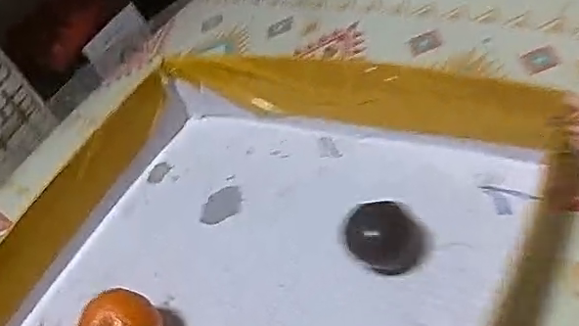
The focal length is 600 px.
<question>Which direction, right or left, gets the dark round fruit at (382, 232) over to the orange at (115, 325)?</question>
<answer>left</answer>
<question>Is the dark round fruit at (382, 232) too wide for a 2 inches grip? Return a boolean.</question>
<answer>False</answer>
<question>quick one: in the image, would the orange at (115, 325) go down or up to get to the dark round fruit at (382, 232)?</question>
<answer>up</answer>
